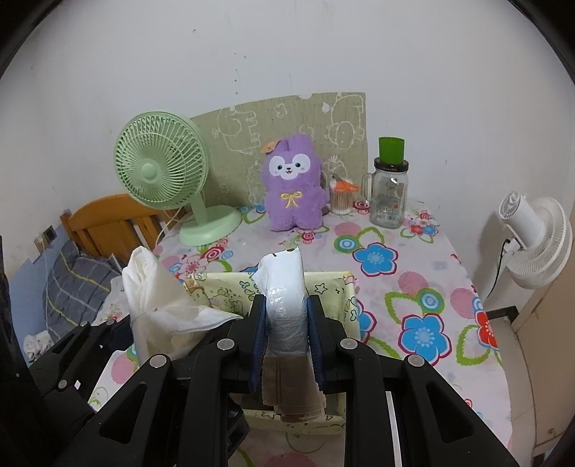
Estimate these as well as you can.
When it comes to actual width, the wider of the purple plush toy and the green lid is the purple plush toy.
For the purple plush toy to get to the green lid, it must be dragged across the image to the right.
Answer: to be horizontally centred in the photo, the green desk fan moves right.
